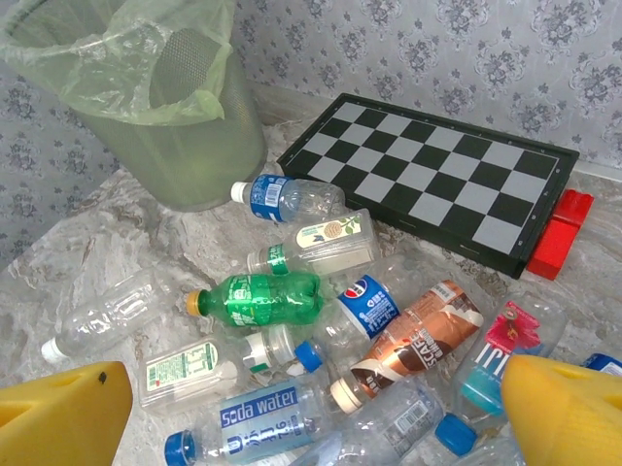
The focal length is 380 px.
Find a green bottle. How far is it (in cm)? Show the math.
Position in the image: (247, 300)
Edges: (186, 301), (319, 297)
Size in the image = √((319 − 186)² + (301 − 297)²) = 133 px
Actual size ≈ 16.0 cm
Depth = focal length × actual size / size in the image = 380 × 16.0 / 133 = 45.7 cm
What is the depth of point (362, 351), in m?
0.40
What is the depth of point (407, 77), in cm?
59.3
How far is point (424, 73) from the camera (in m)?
0.57
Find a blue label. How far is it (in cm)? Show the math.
Position in the image: (365, 300)
Edges: (352, 286), (385, 325)
Size in the image = √((385 − 352)² + (325 − 286)²) = 51 px
Actual size ≈ 5.3 cm
Depth = focal length × actual size / size in the image = 380 × 5.3 / 51 = 39.5 cm
